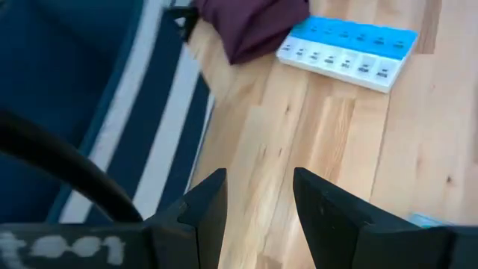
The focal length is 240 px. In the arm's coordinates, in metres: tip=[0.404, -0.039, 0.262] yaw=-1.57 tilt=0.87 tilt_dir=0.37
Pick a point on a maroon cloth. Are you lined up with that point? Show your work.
Maroon cloth: pixel (252, 22)
Where the gripper would land if it went straight down: (325, 228)
Offset right in the picture ≈ -0.068 m
Offset up in the picture ≈ 0.343 m
Picture right, in the arm's axes = (cos(yaw), sin(yaw)) = (cos(-1.57), sin(-1.57)) = (0.001, -1.000)
Picture up, in the arm's axes = (-sin(yaw), cos(yaw)) = (1.000, 0.001)
Move = offset right × picture right + offset up × picture up = -0.068 × (0.001, -1.000) + 0.343 × (1.000, 0.001) = (0.343, 0.068) m
Target = tip + move = (0.404, -0.039) + (0.343, 0.068) = (0.747, 0.029) m
Distance to move = √(0.343² + 0.068²) = 0.350 m
Lined up (within 0.02 m)? 0.350 ≥ 0.02, so no
